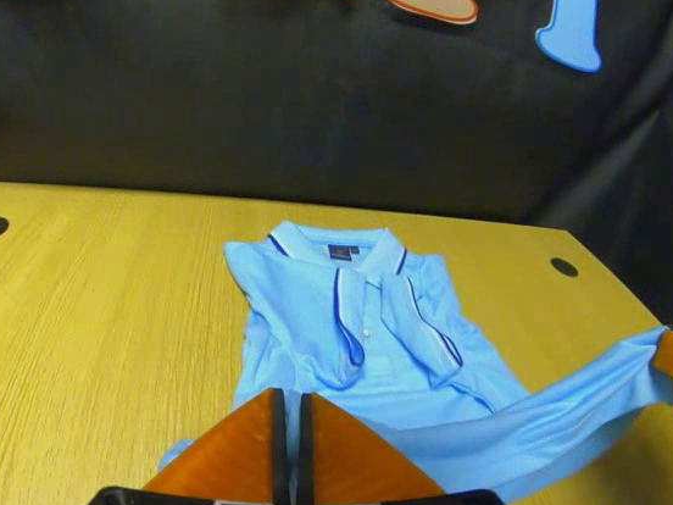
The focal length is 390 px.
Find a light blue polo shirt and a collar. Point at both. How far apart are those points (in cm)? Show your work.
Light blue polo shirt: pixel (362, 336), depth ≈ 32.5 cm
Collar: pixel (302, 242), depth ≈ 43.8 cm
Gap across the image ≈ 10.5 cm
Depth gap = 43.8 - 32.5 = 11.3 cm
Distance = √(gap across the image² + depth gap²) = √(10.5² + 11.3²) = 15.4 cm
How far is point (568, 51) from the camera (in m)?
0.431
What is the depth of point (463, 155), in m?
0.538
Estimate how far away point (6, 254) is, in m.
0.349
